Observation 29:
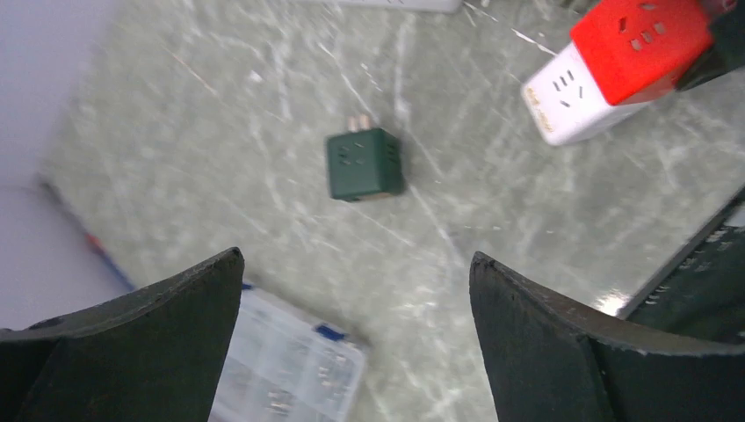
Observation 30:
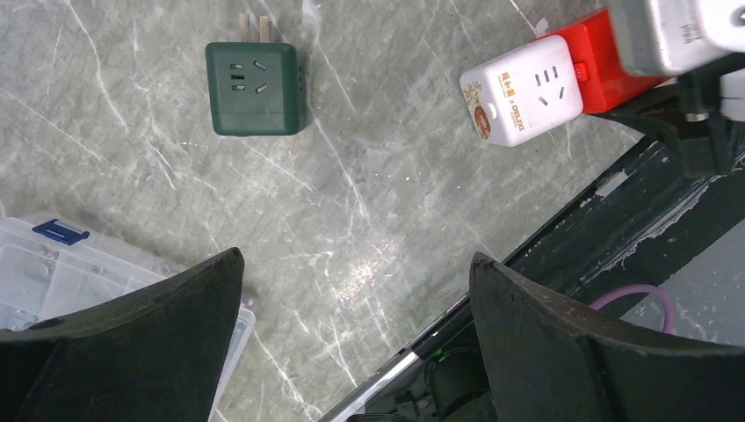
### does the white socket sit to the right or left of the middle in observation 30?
Right

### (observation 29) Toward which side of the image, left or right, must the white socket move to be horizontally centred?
Left

